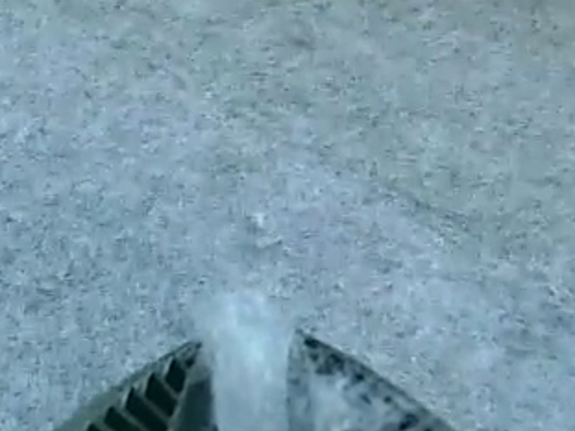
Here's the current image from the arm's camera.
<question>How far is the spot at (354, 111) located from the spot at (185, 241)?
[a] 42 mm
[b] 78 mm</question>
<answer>b</answer>
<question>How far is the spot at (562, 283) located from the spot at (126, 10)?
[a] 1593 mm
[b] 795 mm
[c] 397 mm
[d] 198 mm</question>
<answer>d</answer>
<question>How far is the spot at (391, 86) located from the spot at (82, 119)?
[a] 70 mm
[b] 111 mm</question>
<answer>b</answer>
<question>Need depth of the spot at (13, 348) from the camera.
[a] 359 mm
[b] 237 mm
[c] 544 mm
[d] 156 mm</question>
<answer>b</answer>
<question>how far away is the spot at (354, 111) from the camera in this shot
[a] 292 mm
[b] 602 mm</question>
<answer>a</answer>
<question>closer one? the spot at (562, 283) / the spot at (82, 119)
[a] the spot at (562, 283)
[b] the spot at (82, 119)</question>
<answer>a</answer>
